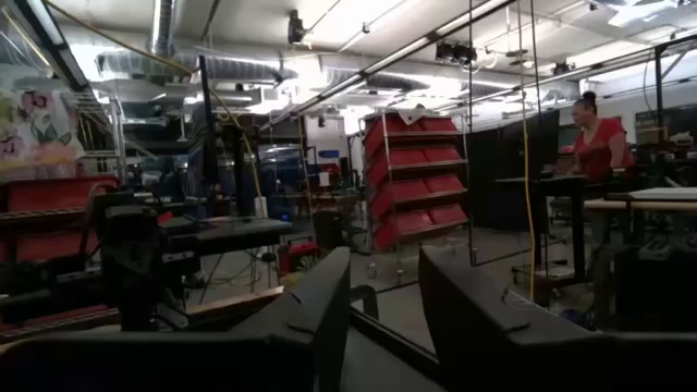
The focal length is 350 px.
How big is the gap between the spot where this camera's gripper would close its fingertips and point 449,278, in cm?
2.9

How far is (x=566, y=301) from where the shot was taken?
254.0cm

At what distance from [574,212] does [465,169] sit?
148.9 centimetres

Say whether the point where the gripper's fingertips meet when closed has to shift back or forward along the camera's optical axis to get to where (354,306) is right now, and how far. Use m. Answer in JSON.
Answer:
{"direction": "forward", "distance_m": 0.626}

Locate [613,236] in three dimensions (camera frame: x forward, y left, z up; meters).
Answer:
(2.332, -1.747, -0.263)

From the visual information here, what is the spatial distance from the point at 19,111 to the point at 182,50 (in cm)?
273.8

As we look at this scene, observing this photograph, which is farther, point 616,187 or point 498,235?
point 498,235

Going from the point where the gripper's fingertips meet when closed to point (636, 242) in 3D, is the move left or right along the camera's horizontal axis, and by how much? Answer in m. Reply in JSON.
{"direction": "right", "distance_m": 1.744}

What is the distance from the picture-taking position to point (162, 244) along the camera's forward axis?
546 mm

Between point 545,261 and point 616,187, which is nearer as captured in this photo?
point 616,187

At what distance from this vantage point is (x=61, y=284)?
46.2 centimetres

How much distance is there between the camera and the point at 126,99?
4442mm

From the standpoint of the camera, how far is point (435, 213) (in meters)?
3.89

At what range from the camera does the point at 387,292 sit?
10.714ft

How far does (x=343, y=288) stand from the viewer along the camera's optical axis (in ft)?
0.28

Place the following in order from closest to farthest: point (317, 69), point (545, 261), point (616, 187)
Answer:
point (616, 187) < point (545, 261) < point (317, 69)

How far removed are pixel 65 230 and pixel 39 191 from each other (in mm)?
269

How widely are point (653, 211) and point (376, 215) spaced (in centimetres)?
229.1

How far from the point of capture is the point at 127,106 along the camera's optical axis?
4.56 m

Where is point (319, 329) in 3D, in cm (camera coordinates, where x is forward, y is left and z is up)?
(6.5, 0.6, -2.4)

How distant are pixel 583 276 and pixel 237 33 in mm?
4457

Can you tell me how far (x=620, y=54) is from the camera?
4.92 m

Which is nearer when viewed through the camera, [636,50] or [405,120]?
[405,120]

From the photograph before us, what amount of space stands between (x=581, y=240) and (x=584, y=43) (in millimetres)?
3704

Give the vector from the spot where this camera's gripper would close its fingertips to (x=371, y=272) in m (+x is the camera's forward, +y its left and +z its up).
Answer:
(3.624, -0.204, -0.777)

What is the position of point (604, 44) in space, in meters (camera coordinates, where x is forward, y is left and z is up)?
(5.036, -3.651, 2.209)

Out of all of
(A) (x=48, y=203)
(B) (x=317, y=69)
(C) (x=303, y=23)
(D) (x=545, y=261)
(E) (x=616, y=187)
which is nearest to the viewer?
(A) (x=48, y=203)
